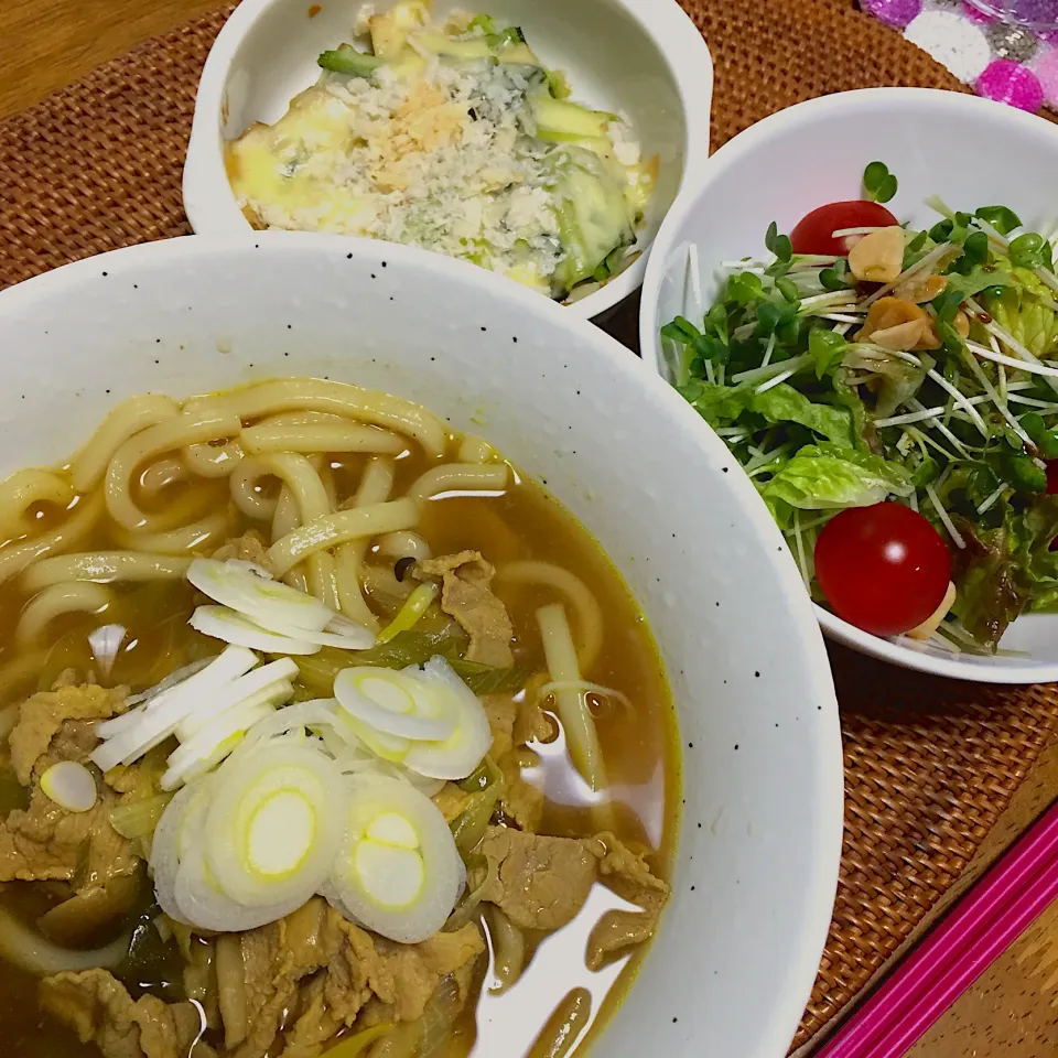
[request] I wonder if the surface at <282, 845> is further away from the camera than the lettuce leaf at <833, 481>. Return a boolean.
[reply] false
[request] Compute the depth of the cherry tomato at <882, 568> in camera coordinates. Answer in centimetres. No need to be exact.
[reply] Estimated at 29 centimetres.
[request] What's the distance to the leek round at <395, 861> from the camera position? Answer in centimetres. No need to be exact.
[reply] 25 centimetres.
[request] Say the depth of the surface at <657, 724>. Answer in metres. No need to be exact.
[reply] Its depth is about 0.28 metres.
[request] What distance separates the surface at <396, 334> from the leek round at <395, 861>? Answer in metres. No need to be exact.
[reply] 0.09 metres or so.
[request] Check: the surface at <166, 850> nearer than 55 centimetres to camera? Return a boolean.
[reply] true
